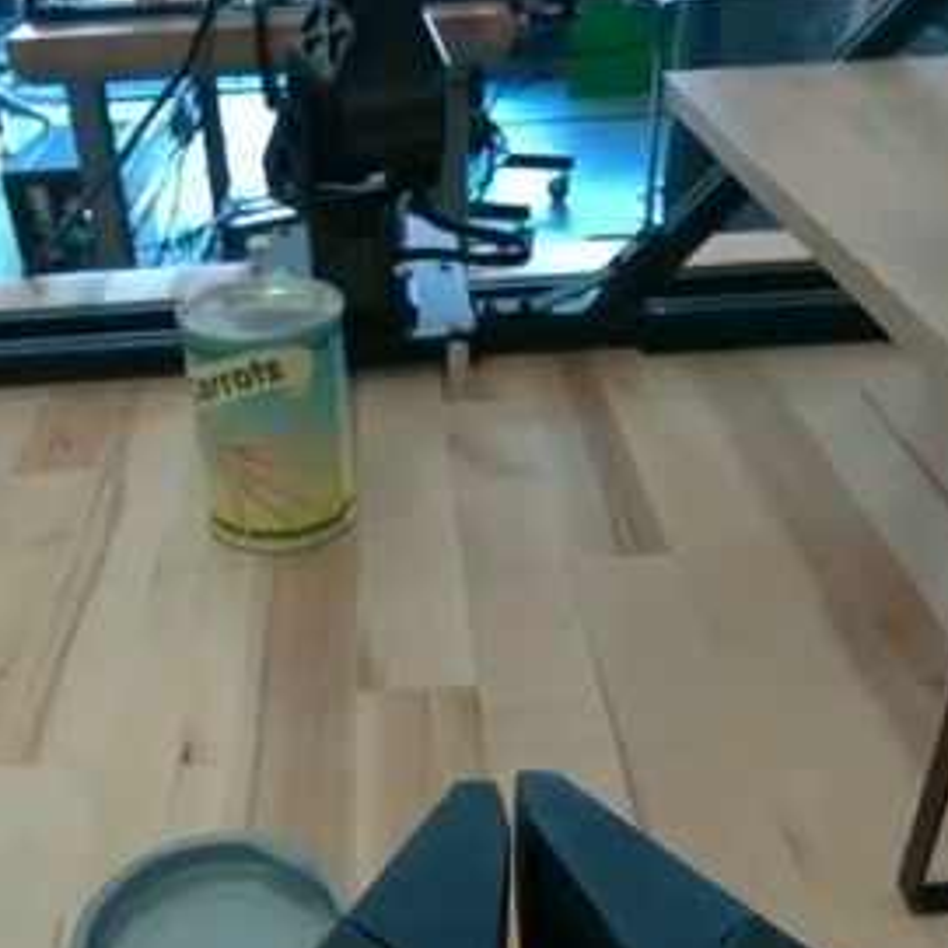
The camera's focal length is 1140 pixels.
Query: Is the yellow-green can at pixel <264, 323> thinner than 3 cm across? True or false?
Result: False.
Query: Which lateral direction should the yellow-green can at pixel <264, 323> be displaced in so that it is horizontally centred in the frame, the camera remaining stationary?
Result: Right.
